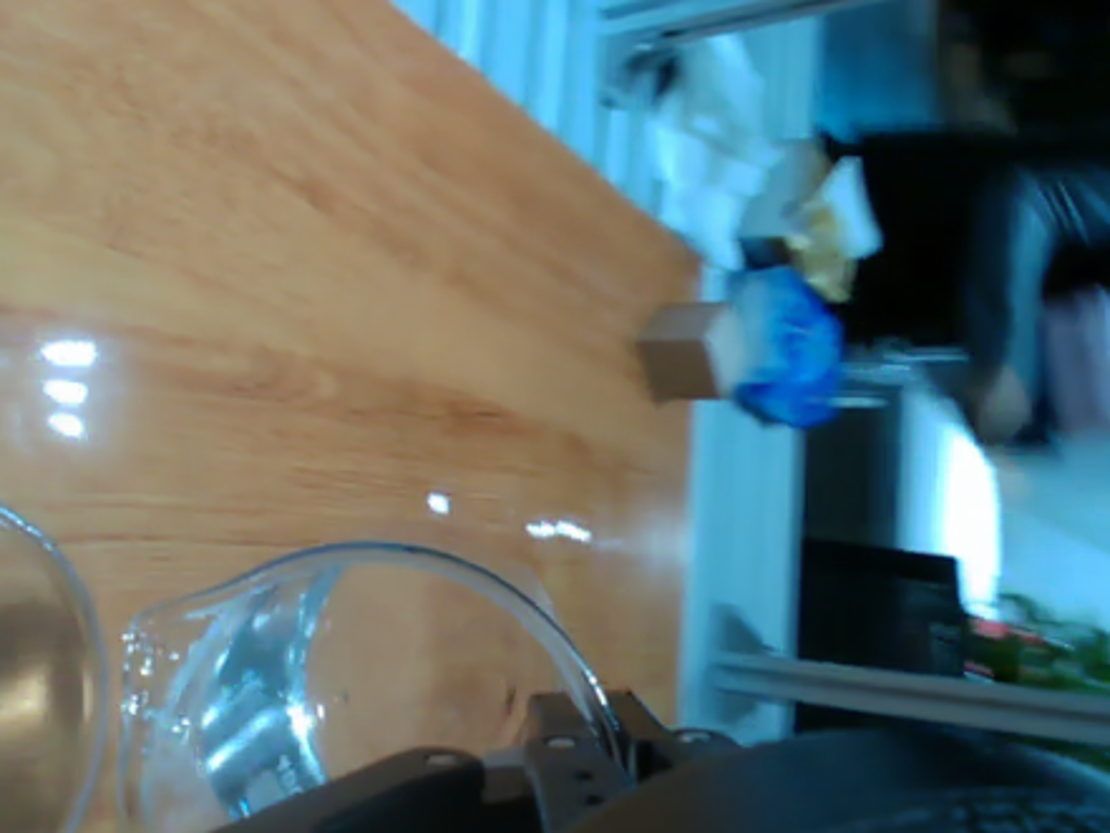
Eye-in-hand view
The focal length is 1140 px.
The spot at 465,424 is 0.0 in above the table.
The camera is 12.5 in above the table.
